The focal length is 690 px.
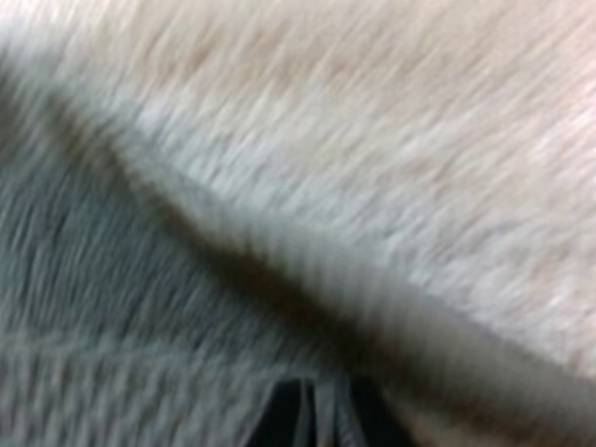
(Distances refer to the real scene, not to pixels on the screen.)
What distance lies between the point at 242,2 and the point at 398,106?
3.7 centimetres

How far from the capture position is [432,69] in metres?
0.136

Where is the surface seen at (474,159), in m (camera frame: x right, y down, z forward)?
(0.034, -0.012, 0.135)

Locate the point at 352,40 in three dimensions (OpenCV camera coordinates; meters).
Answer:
(0.011, -0.036, 0.136)

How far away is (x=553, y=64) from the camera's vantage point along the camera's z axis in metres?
0.135

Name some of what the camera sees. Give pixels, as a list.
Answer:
- towel (83, 347)

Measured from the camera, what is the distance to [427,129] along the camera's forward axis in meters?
0.135

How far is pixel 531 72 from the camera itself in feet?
0.444

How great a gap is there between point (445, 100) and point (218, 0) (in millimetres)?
48

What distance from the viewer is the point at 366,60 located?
136mm

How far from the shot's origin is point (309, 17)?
137 millimetres

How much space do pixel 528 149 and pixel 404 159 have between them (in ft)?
0.077

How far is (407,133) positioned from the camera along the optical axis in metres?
0.135

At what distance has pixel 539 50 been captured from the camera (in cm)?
13.5
